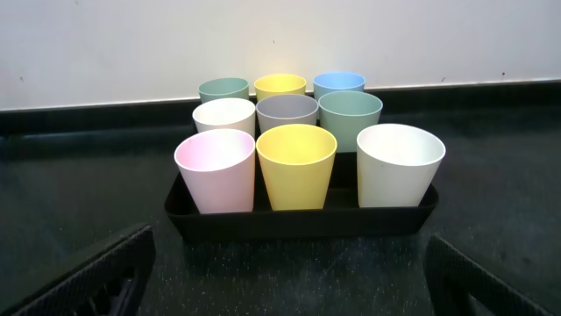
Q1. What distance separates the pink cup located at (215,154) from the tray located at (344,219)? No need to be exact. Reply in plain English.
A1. Looks like 0.15 m.

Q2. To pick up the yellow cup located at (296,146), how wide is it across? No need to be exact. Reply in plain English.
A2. 0.07 m

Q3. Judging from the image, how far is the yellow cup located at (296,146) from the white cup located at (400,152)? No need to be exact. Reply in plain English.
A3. ~0.11 m

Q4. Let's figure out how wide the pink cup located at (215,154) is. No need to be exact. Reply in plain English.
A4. 0.07 m, roughly.

